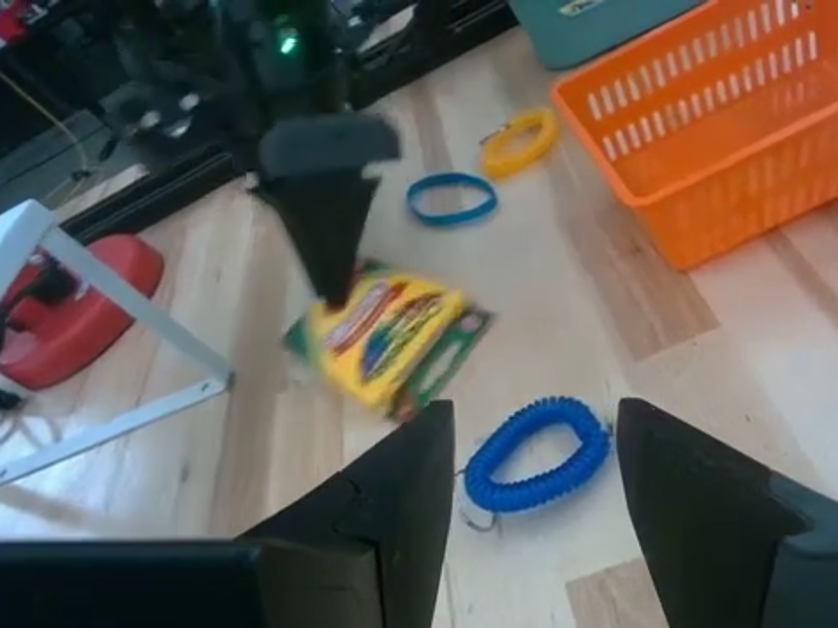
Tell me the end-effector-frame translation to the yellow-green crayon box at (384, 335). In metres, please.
Left 0.064 metres, down 0.050 metres and forward 0.173 metres.
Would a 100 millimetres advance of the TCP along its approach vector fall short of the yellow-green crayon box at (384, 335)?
Yes.
